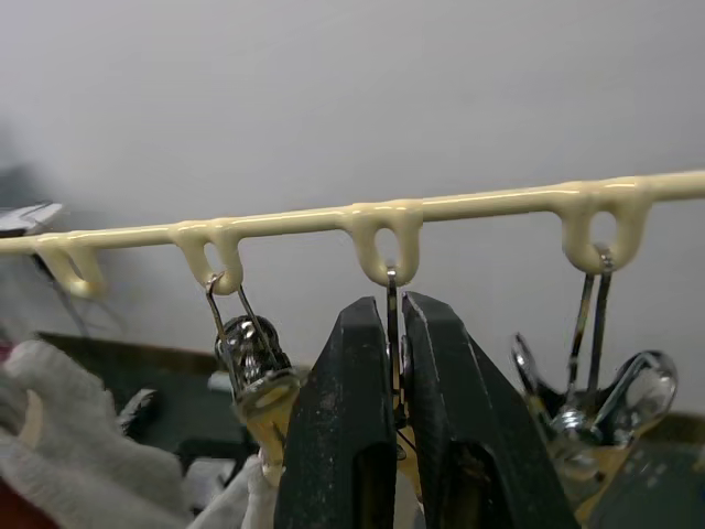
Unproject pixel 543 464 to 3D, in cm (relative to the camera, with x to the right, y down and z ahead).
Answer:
(2.8, 2.9, 6.1)

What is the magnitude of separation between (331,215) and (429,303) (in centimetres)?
4.0

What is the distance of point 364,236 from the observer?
0.112 metres

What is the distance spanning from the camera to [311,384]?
72mm

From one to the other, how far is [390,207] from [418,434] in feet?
0.190

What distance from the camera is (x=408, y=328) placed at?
88 mm

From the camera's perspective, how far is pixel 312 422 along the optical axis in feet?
0.213

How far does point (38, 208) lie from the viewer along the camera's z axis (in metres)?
0.973

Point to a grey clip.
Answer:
[393, 332]

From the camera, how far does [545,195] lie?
104 millimetres

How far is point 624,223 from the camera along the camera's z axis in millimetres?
110

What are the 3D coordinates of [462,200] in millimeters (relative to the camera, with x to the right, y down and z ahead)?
(28, -15, 110)

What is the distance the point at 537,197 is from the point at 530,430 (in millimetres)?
61

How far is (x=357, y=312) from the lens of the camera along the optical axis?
3.50 inches
